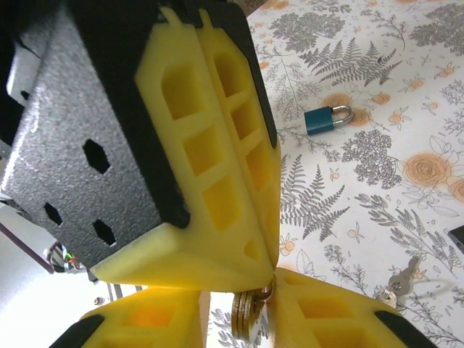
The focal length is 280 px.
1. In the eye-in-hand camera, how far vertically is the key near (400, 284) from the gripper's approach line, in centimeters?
12 cm down
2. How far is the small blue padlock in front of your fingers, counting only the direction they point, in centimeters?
29 cm
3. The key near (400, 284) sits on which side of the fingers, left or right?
Right
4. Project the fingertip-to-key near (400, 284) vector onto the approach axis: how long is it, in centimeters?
11 cm
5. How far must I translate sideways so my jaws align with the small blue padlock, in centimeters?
11 cm to the right
